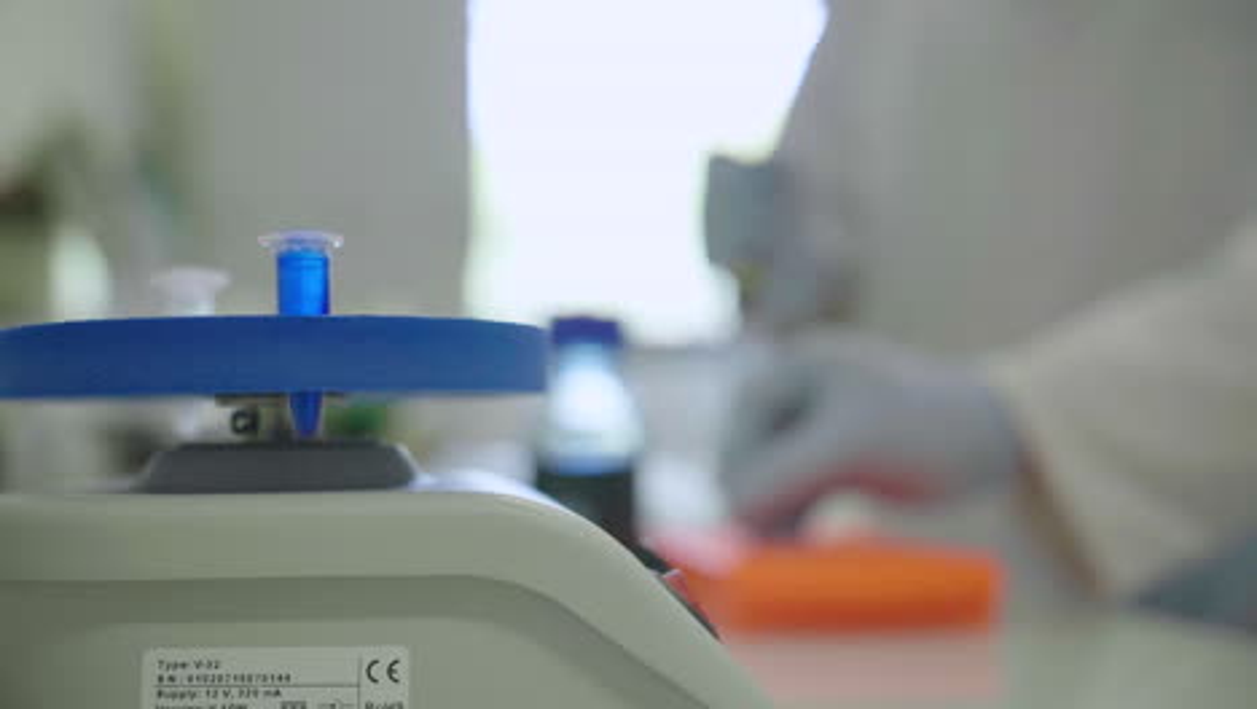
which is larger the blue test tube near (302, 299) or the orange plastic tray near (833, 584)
The orange plastic tray.
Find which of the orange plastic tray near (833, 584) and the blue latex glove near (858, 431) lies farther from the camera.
It's the blue latex glove.
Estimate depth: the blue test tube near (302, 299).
I'd estimate 29.5 cm.
